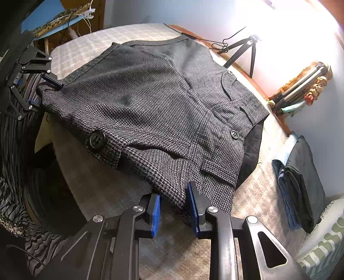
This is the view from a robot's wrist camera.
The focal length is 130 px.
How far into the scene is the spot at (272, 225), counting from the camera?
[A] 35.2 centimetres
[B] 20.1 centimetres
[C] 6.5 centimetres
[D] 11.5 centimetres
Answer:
B
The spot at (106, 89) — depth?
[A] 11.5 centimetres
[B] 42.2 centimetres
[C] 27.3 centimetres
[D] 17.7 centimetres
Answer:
D
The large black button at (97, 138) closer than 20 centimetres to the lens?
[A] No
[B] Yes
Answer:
B
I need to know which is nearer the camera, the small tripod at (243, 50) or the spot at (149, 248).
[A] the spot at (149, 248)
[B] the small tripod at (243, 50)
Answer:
A
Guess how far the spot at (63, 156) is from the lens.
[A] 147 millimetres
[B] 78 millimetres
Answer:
A
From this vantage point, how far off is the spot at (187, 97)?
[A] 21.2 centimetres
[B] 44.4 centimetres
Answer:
A
